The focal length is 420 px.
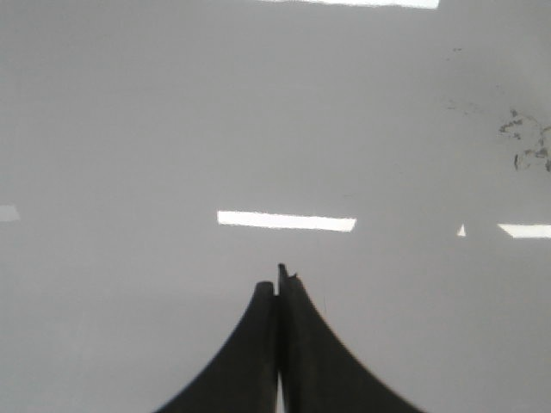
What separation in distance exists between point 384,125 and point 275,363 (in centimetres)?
32.8

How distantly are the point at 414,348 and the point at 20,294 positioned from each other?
0.335 m

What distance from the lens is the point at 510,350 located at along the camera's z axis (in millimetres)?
366

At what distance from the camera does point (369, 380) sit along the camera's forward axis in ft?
0.228

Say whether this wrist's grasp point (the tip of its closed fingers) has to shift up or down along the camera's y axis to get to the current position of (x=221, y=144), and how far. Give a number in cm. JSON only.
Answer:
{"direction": "up", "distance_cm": 7.9}

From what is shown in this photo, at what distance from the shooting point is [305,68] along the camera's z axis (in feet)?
1.271

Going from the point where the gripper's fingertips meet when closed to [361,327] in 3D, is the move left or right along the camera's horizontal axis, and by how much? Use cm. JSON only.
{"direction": "right", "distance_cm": 7.2}

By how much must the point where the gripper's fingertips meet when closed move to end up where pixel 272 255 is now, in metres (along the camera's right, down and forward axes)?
(-0.003, 0.019, 0.251)

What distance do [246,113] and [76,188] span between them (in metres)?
0.162

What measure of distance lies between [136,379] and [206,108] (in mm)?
237

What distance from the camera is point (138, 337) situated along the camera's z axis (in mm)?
357

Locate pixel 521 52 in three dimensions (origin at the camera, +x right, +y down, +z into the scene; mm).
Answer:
(229, -133, 395)

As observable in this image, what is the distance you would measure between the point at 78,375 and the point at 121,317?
57 millimetres

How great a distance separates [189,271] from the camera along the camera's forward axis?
36.4 centimetres

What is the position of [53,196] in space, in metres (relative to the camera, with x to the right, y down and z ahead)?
(-0.188, 0.000, 0.366)

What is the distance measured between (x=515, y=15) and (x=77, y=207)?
434 mm

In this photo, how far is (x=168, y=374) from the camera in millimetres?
355

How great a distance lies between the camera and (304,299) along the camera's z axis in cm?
9.9

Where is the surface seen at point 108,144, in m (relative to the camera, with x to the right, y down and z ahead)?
(-0.144, -0.046, 0.373)

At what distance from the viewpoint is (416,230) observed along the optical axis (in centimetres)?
37.4

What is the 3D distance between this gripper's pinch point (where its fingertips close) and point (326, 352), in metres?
0.040

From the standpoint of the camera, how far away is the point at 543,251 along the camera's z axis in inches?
14.77
